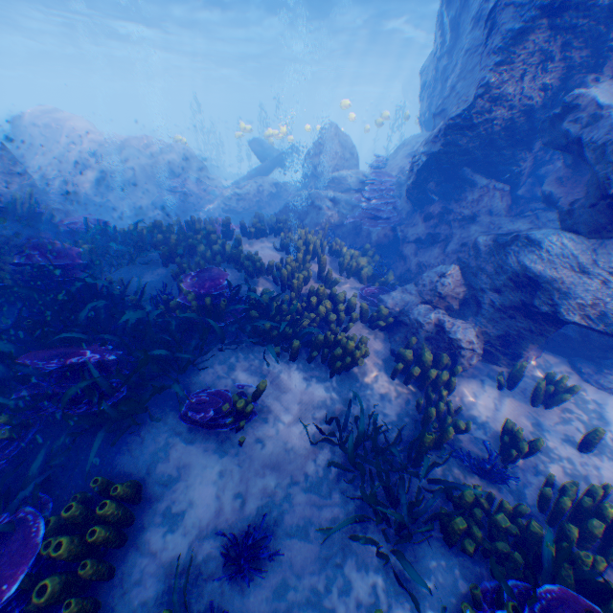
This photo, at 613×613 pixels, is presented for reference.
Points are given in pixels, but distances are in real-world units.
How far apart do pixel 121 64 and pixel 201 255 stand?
52443mm

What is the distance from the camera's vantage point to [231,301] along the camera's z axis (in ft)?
19.6

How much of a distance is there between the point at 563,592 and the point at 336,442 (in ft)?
9.36

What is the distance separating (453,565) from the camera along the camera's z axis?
373 cm

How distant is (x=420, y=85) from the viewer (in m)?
14.2

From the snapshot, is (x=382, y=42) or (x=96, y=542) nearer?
(x=96, y=542)

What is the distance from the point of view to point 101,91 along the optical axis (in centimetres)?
7019

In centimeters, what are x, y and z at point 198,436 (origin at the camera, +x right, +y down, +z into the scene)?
(-159, 192, 454)

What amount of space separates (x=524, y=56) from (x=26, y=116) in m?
24.5

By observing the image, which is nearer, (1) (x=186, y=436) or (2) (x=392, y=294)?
(1) (x=186, y=436)

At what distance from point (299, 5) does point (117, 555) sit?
30.2 meters

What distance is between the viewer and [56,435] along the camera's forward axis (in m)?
4.31

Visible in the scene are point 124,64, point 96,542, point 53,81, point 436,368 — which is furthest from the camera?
point 53,81

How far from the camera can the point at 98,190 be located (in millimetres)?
15305

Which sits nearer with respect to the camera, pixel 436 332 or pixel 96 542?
pixel 96 542

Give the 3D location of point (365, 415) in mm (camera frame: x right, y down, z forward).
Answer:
(1044, 1927, 5434)

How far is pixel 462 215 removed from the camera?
7.68 meters

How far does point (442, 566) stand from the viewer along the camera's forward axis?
12.2 feet

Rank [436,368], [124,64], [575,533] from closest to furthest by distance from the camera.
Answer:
[575,533], [436,368], [124,64]

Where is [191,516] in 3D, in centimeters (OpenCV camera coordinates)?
(-146, 266, 388)

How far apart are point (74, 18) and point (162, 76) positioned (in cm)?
2740

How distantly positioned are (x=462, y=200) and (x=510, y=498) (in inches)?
256

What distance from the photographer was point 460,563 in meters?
3.76
